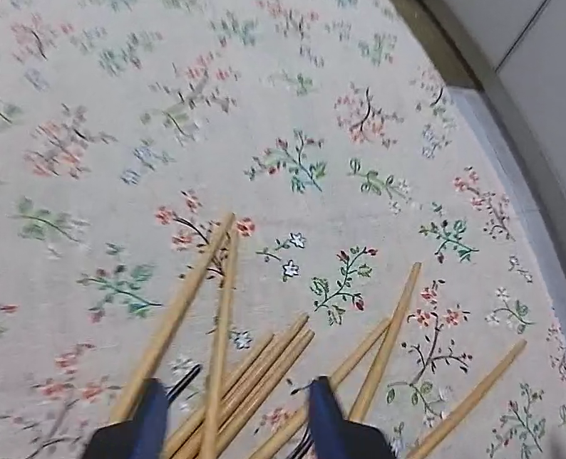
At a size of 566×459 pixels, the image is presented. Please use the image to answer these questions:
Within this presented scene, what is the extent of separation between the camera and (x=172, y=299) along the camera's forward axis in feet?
0.69

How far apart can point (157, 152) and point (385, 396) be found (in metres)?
0.18

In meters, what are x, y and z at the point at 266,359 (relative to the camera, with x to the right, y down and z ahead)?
(-0.007, 0.063, 0.206)

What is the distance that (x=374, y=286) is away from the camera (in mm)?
240

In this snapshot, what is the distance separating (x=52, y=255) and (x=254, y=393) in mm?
125

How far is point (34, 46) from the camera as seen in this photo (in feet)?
0.87

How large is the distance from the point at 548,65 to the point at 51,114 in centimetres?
81.1

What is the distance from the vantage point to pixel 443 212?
0.910 feet

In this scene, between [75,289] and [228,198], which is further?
[228,198]

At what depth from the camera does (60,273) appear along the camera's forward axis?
0.20 m

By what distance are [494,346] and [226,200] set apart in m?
0.18

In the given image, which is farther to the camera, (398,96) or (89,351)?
(398,96)

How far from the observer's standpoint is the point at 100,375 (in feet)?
0.60

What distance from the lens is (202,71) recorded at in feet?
0.93

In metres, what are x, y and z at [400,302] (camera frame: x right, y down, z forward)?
(0.066, 0.039, 0.237)

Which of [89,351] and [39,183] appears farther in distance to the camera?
[39,183]

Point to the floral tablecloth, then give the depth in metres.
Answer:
[76, 113], 0.247 metres

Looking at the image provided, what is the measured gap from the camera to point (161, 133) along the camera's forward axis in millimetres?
254
